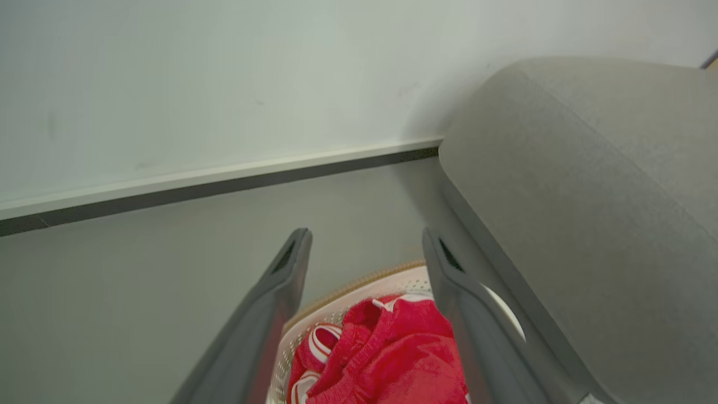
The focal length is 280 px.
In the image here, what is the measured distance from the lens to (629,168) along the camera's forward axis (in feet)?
1.036

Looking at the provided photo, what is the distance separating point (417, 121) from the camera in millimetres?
630

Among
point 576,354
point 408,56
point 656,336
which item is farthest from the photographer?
point 408,56

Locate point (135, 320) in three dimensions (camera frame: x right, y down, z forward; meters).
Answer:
(-0.333, 0.157, 0.393)

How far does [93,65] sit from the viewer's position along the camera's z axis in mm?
314

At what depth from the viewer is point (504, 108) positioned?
43.0cm

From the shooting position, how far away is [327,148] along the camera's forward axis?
589mm

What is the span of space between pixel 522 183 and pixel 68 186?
28.36 inches

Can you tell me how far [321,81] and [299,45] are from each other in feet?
0.230

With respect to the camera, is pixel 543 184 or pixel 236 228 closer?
pixel 543 184

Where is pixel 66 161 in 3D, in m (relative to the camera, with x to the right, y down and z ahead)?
(-0.439, -0.081, 0.386)

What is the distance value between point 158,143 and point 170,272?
211 millimetres

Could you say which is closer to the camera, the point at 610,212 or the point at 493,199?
the point at 610,212

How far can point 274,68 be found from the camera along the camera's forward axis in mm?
411

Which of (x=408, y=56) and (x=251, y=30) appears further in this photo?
(x=408, y=56)

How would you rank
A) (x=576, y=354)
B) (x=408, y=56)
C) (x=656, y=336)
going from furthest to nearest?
(x=408, y=56) → (x=576, y=354) → (x=656, y=336)

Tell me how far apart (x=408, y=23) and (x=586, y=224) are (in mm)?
403

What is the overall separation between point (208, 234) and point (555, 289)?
583 millimetres

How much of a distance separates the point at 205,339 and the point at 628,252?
0.576 meters

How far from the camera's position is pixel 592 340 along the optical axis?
363 millimetres

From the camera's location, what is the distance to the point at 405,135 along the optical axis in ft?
2.149

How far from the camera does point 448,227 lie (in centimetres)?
61.9

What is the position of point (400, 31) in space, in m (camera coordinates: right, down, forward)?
(0.070, -0.304, 0.444)
